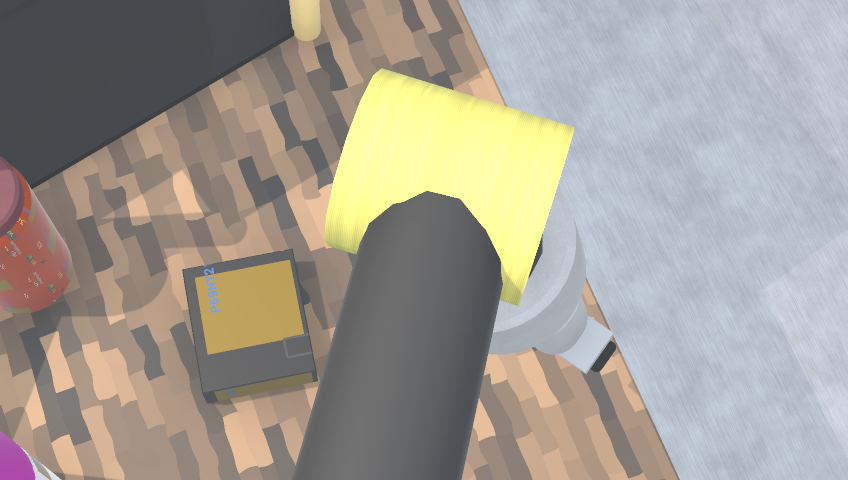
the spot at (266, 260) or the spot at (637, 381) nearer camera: The spot at (266, 260).
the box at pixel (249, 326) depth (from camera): 82.5 centimetres.
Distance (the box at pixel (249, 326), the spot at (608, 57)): 101.0 centimetres.
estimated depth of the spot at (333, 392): 38.3 centimetres.
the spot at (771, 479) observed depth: 153.2 centimetres.
